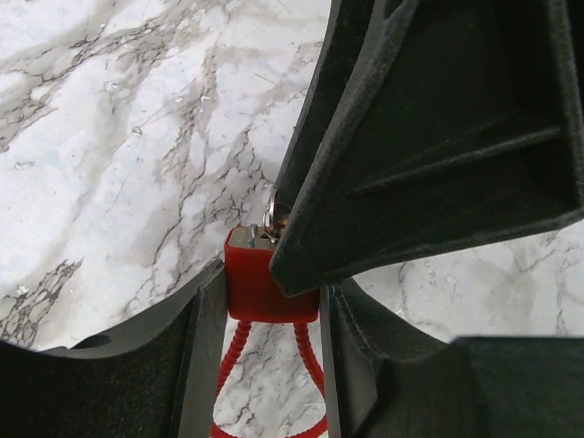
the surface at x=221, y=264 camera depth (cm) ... 13.7
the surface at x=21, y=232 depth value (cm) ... 25.6
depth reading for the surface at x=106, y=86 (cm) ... 30.1
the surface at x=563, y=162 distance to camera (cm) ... 8.5
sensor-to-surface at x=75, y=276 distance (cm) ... 25.2
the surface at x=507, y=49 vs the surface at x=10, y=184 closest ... surface at x=507, y=49
